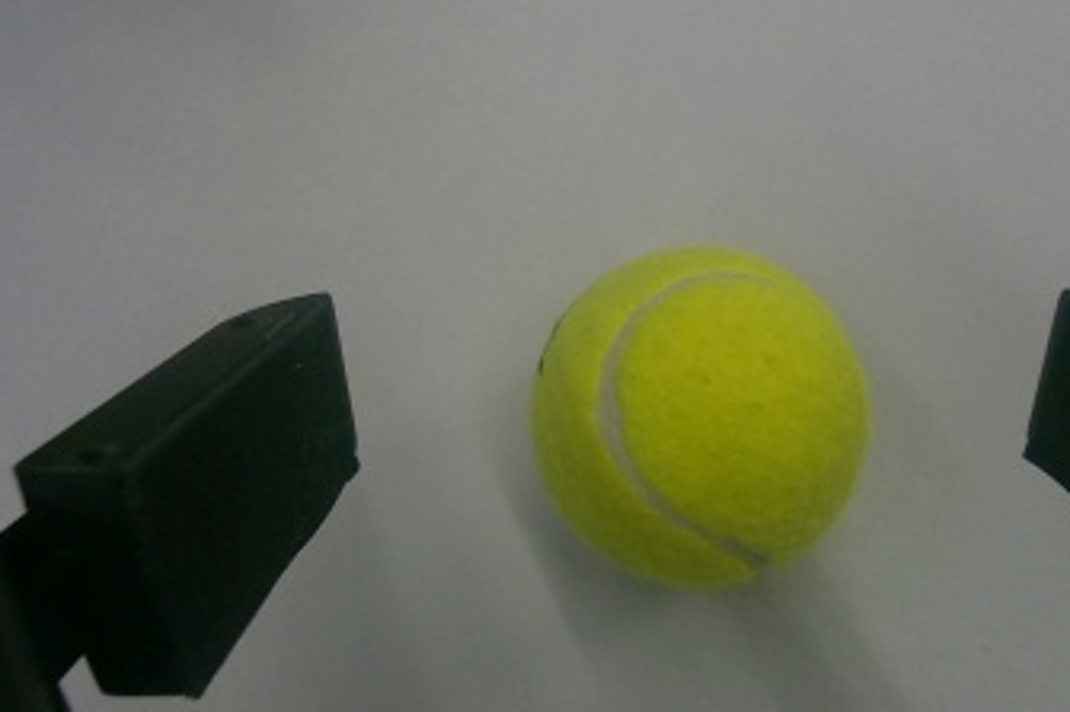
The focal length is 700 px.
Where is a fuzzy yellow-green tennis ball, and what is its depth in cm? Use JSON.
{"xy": [701, 387], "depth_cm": 11.1}
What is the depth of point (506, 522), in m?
0.164
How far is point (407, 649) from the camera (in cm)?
15.3
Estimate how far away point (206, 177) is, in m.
0.207
